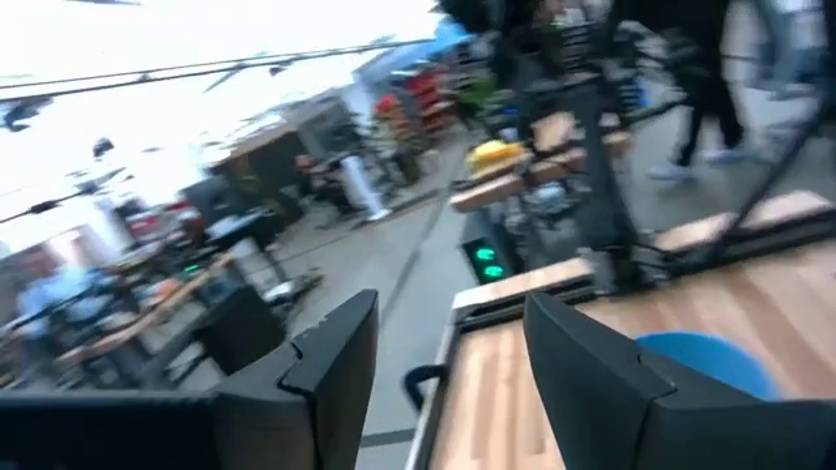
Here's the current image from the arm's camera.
What's the planar correction from the current tool axis to the blue bowl seen at x=707, y=353? Roughly is fine. Spell it out. Two hundred forty millimetres to the right, then one hundred sixty-four millimetres down.
Along the approach direction, how far is the blue bowl seen at x=707, y=353 past the fingertips? Roughly is fine. Spell it out. Two hundred fifteen millimetres.
